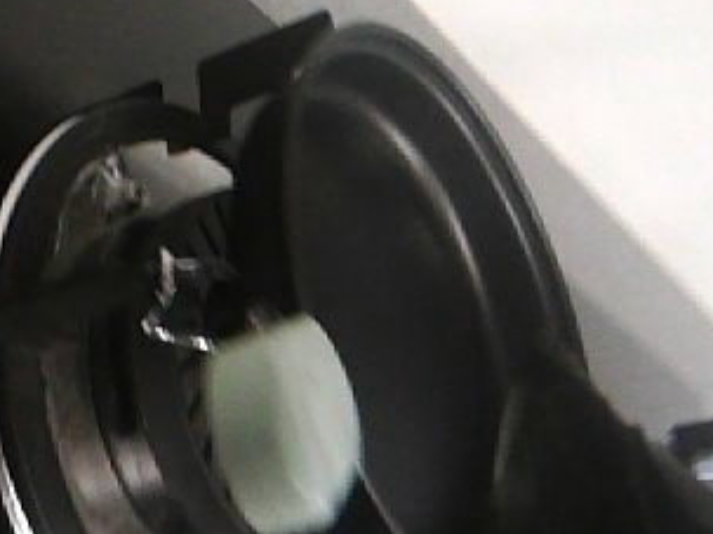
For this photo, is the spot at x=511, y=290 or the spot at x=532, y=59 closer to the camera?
the spot at x=511, y=290
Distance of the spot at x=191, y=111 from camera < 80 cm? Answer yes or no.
yes
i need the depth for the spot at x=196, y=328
~24.9 cm
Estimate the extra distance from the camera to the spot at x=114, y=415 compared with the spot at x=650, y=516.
~19.3 cm
